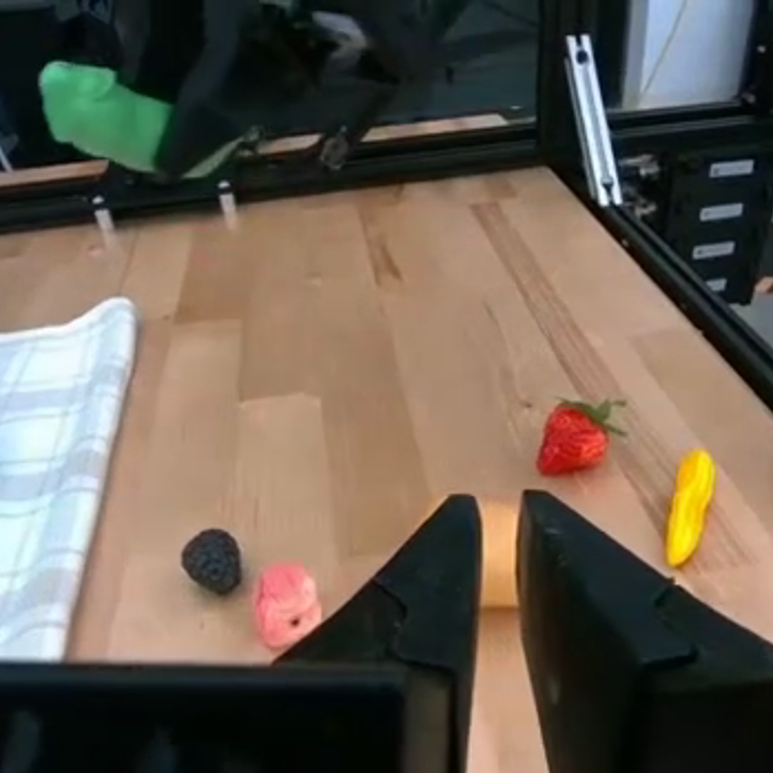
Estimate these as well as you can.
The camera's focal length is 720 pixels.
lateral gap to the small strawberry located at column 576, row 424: Right by 5.6 cm.
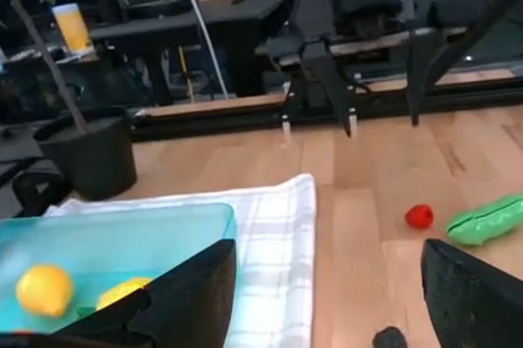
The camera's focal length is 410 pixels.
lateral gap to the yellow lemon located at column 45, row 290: Left by 22.3 cm.
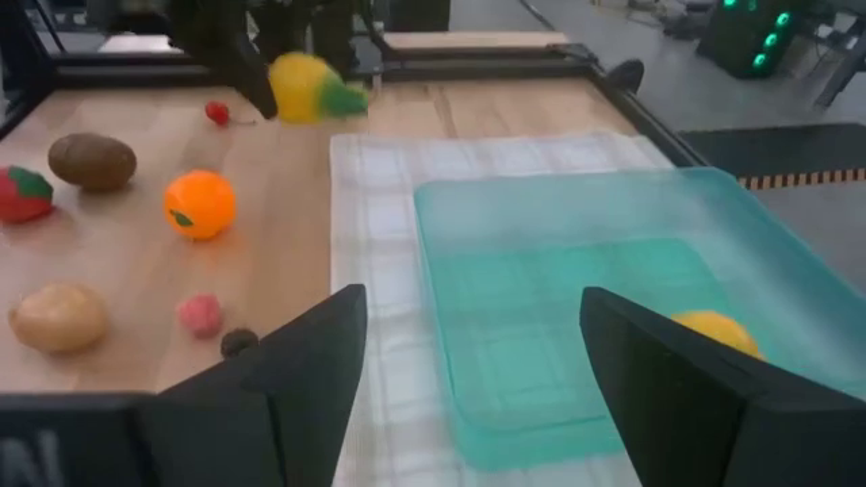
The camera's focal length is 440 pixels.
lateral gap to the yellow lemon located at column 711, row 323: Right by 17.1 cm.
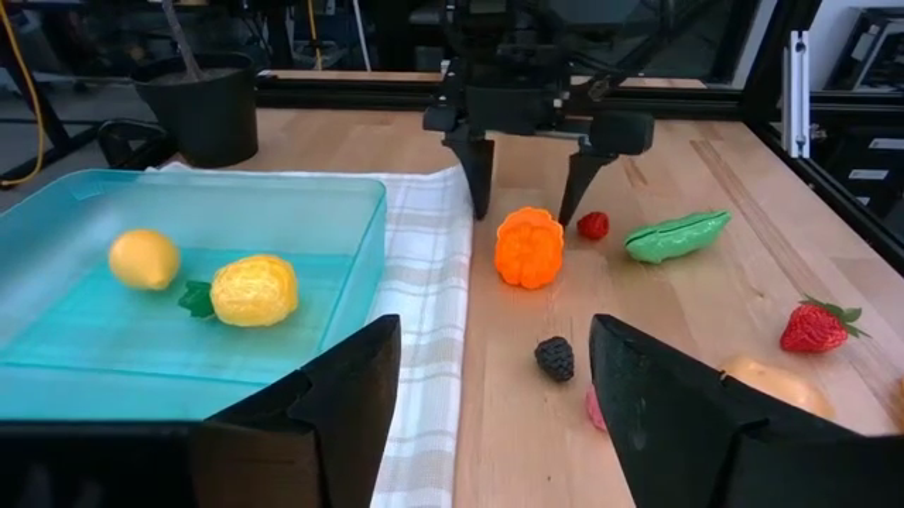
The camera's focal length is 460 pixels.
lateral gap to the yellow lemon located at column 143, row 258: Left by 23.0 cm.
